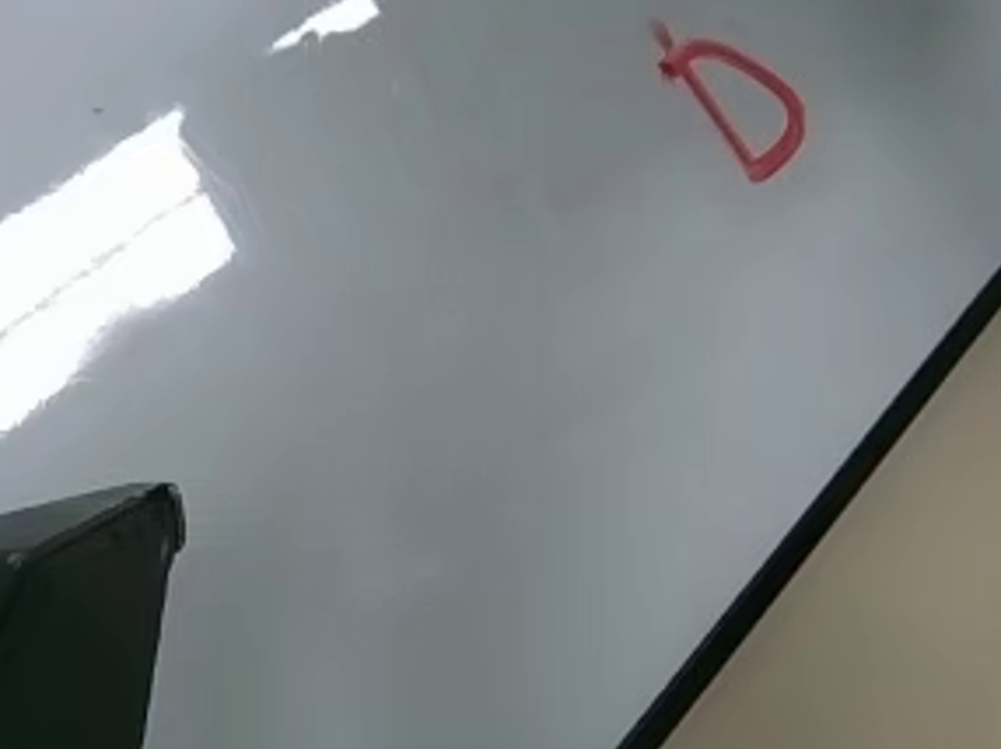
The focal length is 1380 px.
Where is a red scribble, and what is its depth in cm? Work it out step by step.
Position in the image: (684, 57)
Opposite edges: (692, 38), (790, 157)
Size in pixels = sqrt((790 - 692)^2 + (157 - 38)^2) = 154 px
Real size: about 2.1 cm
Depth = focal length * real size / size in pixels = 1380 * 2.1 / 154 = 18.8 cm
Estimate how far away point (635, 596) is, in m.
0.16
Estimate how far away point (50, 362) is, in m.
0.13
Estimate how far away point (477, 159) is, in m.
0.16
